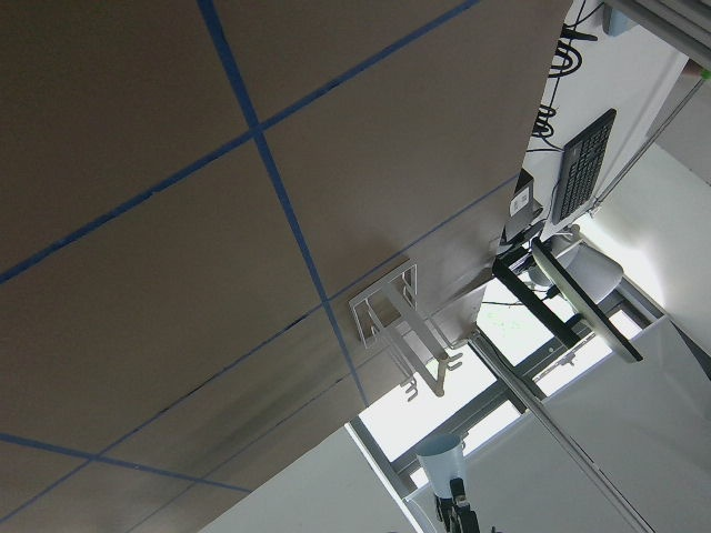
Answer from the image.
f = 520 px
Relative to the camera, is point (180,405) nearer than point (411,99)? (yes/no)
no

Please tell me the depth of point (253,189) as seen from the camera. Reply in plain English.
The camera is 0.511 m from point (253,189).

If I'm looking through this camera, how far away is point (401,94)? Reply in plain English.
Point (401,94) sits about 0.536 m away.

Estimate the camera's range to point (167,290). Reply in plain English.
Close to 0.548 m.

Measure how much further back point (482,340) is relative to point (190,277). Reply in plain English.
Around 0.987 m, I think.

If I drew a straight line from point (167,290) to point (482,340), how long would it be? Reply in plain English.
About 1.165 m, straight-line.

